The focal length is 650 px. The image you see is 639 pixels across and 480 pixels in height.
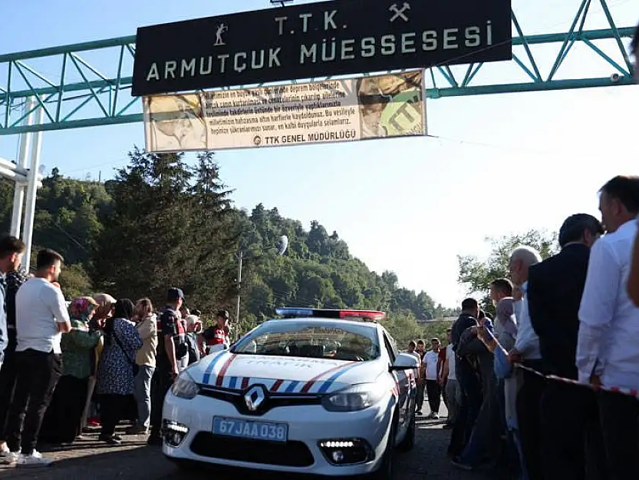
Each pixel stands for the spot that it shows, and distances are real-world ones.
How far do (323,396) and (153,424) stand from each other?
363cm

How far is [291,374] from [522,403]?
1.86 metres

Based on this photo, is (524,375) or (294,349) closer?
(524,375)

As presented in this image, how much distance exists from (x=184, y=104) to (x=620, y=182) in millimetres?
9927

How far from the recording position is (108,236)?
43251 mm

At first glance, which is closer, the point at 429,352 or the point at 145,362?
the point at 145,362

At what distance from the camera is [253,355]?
6020 mm

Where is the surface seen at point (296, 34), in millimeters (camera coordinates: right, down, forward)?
(-400, -3550, 11290)

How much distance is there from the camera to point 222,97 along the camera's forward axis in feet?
38.9

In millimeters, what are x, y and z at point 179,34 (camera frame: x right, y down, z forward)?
(-2568, -3765, 11951)

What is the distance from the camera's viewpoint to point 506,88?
1137 cm

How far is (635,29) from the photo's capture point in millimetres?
1780

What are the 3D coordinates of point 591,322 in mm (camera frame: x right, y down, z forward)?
(1277, 390, 3120)

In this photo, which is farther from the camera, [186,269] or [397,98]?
[186,269]

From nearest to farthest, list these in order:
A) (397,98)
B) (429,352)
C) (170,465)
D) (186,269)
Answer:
1. (170,465)
2. (397,98)
3. (429,352)
4. (186,269)

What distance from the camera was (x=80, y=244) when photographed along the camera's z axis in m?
72.4

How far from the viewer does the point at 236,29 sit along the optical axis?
1162 centimetres

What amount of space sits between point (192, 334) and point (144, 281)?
32611mm

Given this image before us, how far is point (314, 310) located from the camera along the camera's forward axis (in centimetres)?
767

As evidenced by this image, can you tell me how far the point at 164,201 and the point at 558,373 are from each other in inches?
1648

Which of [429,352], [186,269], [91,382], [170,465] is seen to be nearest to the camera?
[170,465]

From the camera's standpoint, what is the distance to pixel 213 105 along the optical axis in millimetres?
11931

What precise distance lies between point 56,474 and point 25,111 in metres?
11.3
